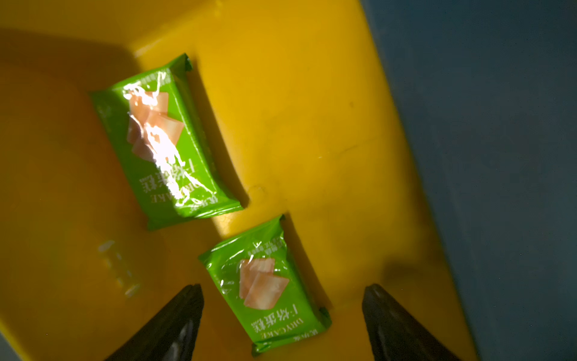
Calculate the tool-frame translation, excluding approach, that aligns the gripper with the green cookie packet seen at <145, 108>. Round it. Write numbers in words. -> Left: seven centimetres and up: seven centimetres
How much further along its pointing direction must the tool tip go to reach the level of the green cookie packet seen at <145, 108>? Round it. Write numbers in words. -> Five centimetres
